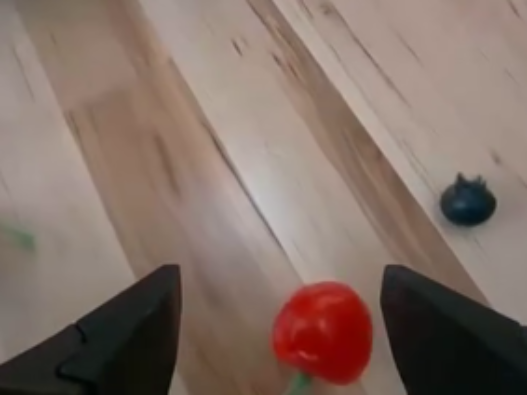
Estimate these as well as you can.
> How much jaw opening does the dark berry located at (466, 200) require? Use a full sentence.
Side to side, the width of the dark berry located at (466, 200) is about 0.015 metres.
